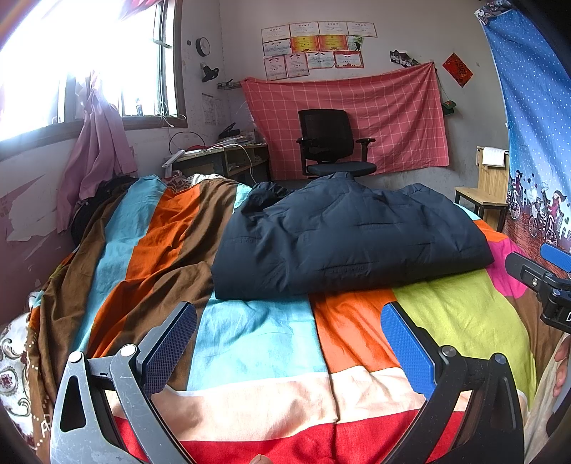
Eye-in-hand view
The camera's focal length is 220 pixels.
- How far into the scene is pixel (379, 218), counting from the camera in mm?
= 338
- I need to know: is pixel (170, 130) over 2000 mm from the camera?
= No
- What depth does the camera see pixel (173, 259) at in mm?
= 485
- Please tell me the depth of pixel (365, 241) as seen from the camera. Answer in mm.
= 320
